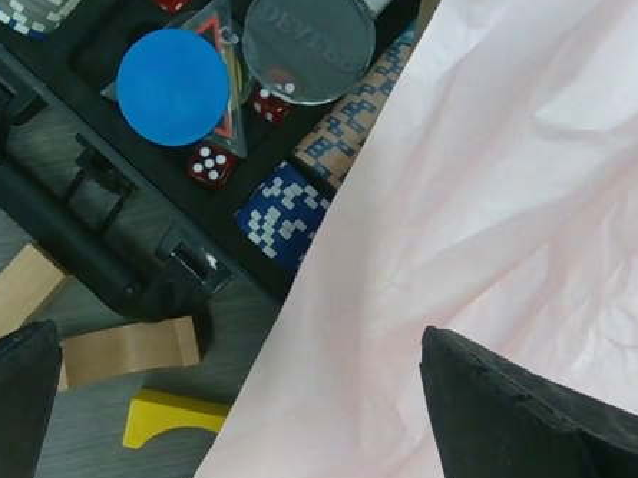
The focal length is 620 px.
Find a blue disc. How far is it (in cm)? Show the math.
Location: (171, 83)
Edge pixels: (172, 29), (172, 145)
Size in the image = 145 - 29 = 116 px
Physical size: about 4.9 cm
Distance = focal length * physical size / size in the image = 620 * 4.9 / 116 = 26.2 cm
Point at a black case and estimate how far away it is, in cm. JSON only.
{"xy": [27, 73], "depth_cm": 27.5}
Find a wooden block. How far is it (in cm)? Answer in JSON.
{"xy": [23, 288], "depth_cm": 30.7}
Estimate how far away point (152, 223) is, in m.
0.33
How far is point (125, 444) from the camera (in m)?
0.31
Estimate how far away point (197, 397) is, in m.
0.33
